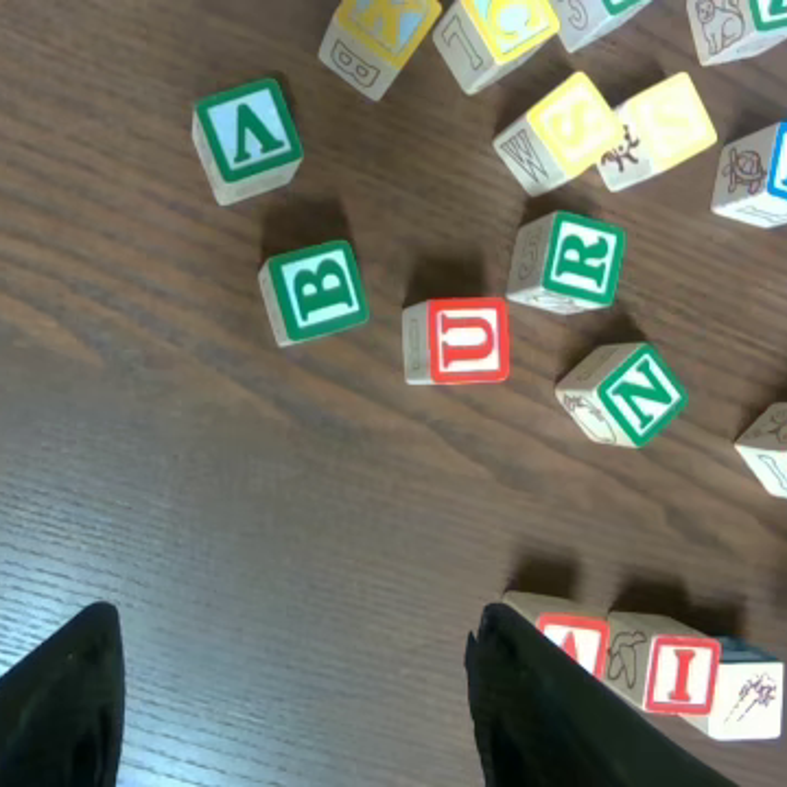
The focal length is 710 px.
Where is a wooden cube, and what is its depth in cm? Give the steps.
Pixel: (565, 132)
Edges: (535, 107), (585, 169)
Size in pixels = √((585 − 535)² + (169 − 107)²) = 80 px
Real size ≈ 2.9 cm
Distance = focal length × real size ÷ size in pixels = 710 × 2.9 ÷ 80 = 25.7 cm
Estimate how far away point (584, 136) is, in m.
0.260
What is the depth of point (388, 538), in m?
0.282
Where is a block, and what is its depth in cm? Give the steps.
Pixel: (624, 396)
Edges: (582, 428), (664, 361)
Size in pixels = √((664 − 582)² + (428 − 361)²) = 106 px
Real size ≈ 3.9 cm
Distance = focal length × real size ÷ size in pixels = 710 × 3.9 ÷ 106 = 26.1 cm
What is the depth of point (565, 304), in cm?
27.3
